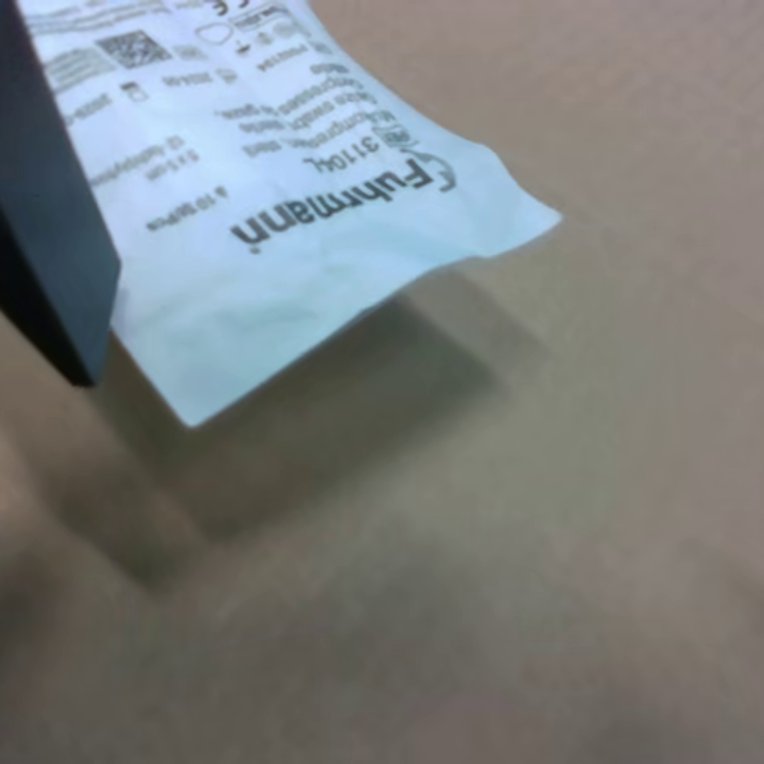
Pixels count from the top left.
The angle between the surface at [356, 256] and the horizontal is 2 deg.
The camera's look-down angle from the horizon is 47 deg.
